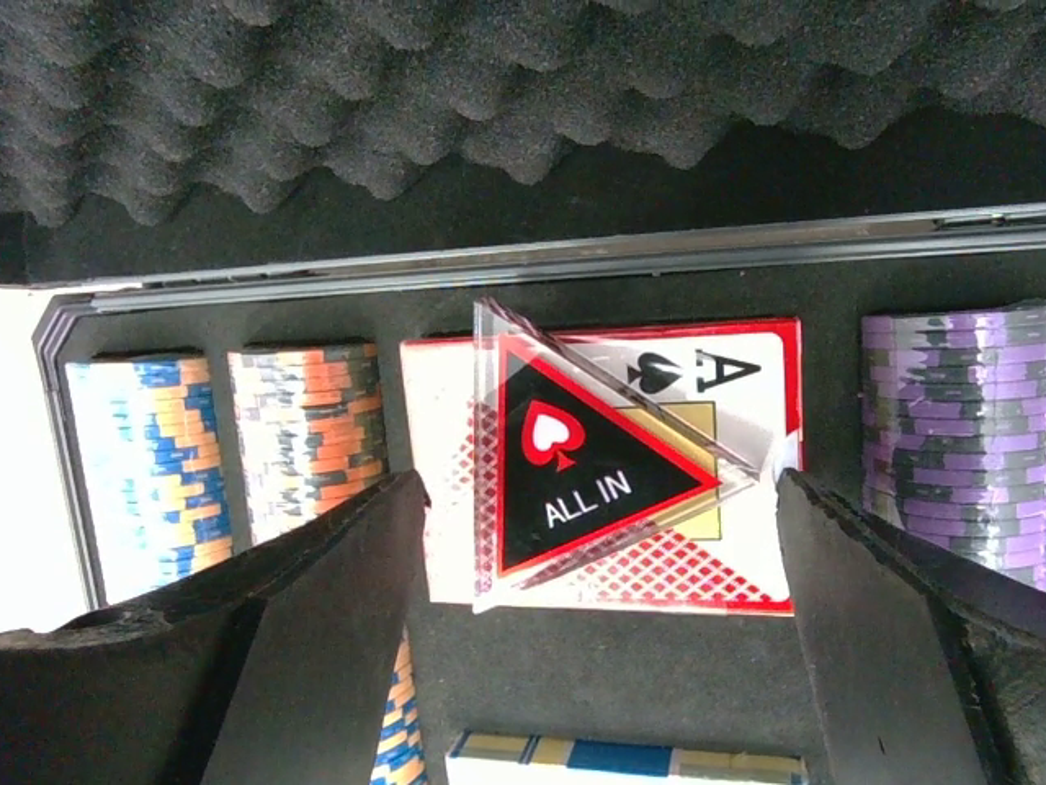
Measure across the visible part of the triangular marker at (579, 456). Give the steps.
Physical size ≈ 4.2 cm
Edge pixels: (499, 456), (689, 458)
Size in the image = √((689 - 499)² + (458 - 456)²) = 190 px
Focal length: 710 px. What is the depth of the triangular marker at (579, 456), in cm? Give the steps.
Distance = focal length · physical size / size in the image = 710 · 4.2 / 190 = 15.7 cm
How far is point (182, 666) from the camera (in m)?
0.063
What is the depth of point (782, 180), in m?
0.142
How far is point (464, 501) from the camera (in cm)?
16.8
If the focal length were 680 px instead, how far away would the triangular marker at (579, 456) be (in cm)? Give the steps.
Distance = focal length · physical size / size in the image = 680 · 4.2 / 190 = 15.0 cm
